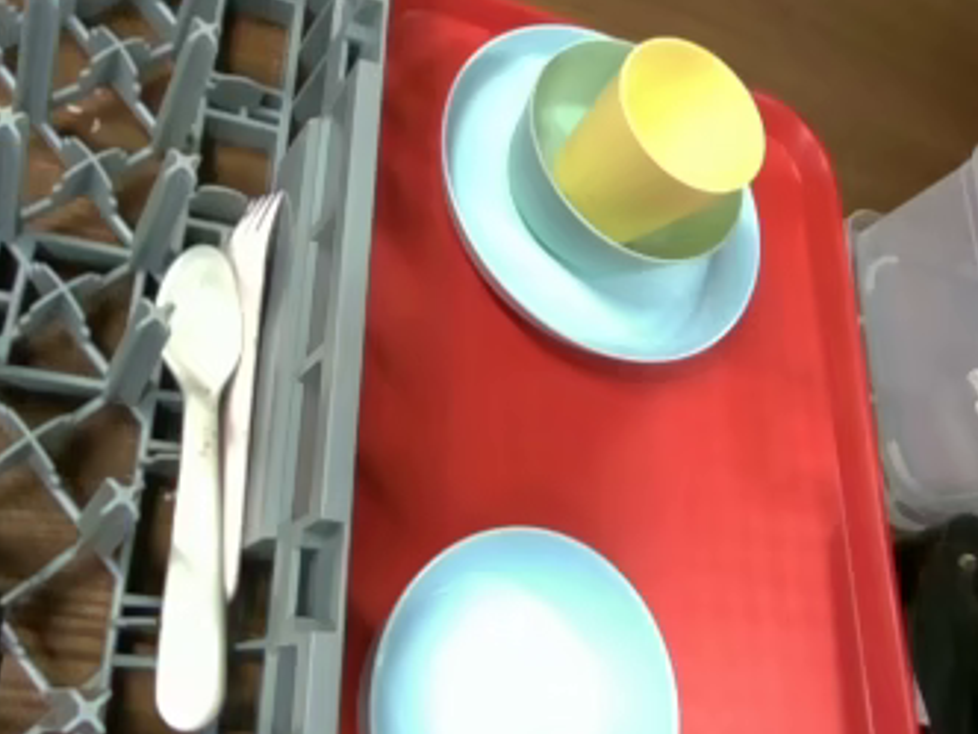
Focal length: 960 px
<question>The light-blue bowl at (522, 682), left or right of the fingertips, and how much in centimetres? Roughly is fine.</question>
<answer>That's 3 cm to the right.</answer>
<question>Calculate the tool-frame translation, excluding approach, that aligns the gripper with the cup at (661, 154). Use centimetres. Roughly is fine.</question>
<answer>Go 9 cm to the right and 6 cm down.</answer>
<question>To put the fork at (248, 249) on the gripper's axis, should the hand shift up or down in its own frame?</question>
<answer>You'd move down.</answer>
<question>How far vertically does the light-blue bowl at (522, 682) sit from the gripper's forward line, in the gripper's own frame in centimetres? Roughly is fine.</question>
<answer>That's 23 cm down, gripper frame.</answer>
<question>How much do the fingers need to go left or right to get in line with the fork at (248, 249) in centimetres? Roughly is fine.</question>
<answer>Around 8 cm to the left.</answer>
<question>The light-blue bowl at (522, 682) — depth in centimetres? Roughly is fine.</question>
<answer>It's about 36 cm away.</answer>
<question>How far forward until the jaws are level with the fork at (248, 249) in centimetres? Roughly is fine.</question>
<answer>Something like 25 cm.</answer>
